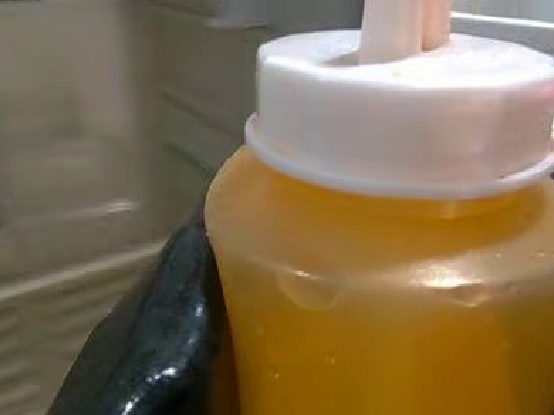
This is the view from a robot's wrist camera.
Of the pair the surface at (514, 2) and the sauce bottle at (398, 307), the one farther out is the surface at (514, 2).
The Euclidean distance from the sauce bottle at (398, 307) to the surface at (203, 225) measures 2.9 centimetres.
The surface at (320, 158) lies at a distance from the surface at (263, 319) of about 1.9 centimetres.
The direct distance between the surface at (286, 203) and the surface at (274, 127) works out to 0.9 centimetres.
The depth of the surface at (451, 211) is 5.9 centimetres.
Going straight from the surface at (451, 211) to the surface at (514, 2) covers 29.7 centimetres.
The surface at (263, 319) lies at roughly 6.4 centimetres from the camera.
Seen from the camera, the surface at (286, 203) lies at a depth of 6.4 centimetres.
